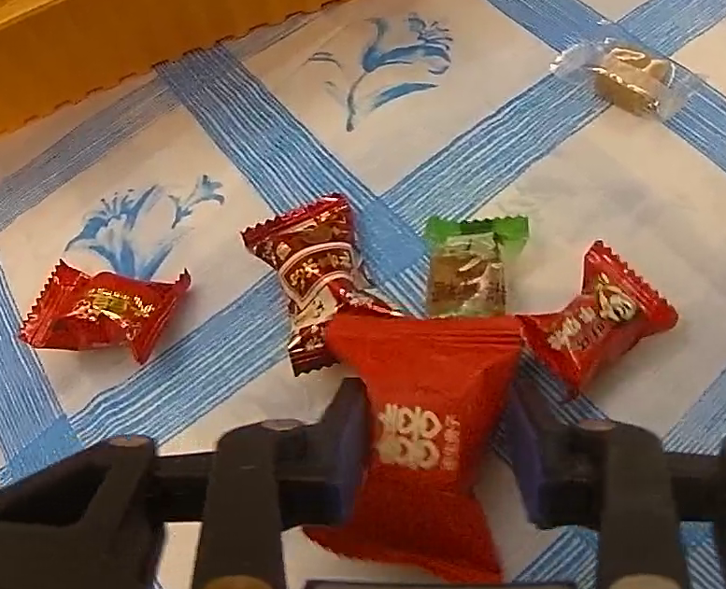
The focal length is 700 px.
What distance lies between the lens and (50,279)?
0.208m

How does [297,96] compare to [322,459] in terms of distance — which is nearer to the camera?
[322,459]

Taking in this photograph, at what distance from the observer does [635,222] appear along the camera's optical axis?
7.81 inches

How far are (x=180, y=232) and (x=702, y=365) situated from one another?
16.6cm

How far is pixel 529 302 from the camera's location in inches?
7.59

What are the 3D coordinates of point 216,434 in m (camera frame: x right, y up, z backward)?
(-0.042, -0.040, -0.191)

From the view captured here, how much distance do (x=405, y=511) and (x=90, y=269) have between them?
0.141 meters

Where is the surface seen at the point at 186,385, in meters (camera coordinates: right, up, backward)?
(-0.052, -0.027, -0.199)

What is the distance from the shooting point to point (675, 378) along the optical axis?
174 mm

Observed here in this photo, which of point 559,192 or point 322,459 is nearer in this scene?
point 322,459

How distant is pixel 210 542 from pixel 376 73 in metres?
0.204

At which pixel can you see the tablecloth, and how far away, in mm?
[647,139], 212 mm

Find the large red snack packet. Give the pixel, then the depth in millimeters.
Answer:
(428,442), 145 millimeters

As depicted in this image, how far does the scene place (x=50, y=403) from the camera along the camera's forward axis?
20.4cm

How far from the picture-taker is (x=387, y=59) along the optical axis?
24.7 centimetres

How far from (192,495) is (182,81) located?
0.205 m

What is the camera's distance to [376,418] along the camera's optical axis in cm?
14.8

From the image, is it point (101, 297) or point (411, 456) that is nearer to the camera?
point (411, 456)

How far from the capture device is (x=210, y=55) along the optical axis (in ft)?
0.871
